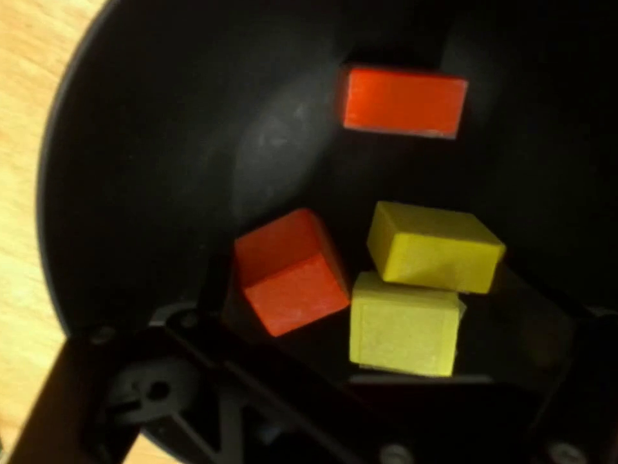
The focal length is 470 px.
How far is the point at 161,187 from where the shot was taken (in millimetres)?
142

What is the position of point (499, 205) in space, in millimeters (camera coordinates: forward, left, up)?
(169, -66, 9)

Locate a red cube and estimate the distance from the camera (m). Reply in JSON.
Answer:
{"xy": [293, 273], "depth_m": 0.143}

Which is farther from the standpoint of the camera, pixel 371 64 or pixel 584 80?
pixel 371 64

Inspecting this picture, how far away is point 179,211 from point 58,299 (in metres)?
0.05

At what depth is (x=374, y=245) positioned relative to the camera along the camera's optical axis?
16.9cm

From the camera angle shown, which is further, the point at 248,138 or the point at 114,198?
the point at 248,138

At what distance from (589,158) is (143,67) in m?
0.13

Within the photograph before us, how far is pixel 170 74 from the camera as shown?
0.406 feet

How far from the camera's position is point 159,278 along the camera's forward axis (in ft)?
0.48

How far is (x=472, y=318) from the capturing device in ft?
0.56

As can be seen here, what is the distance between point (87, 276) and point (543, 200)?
142 millimetres

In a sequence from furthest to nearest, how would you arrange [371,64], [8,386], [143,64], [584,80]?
[8,386]
[371,64]
[584,80]
[143,64]

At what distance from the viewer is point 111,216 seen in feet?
0.42

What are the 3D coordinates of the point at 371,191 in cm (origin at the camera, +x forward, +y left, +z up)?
(17.3, -2.2, 1.5)

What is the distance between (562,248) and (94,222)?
14.3cm

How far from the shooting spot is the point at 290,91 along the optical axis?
0.16 metres

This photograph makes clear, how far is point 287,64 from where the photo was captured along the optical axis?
0.15m
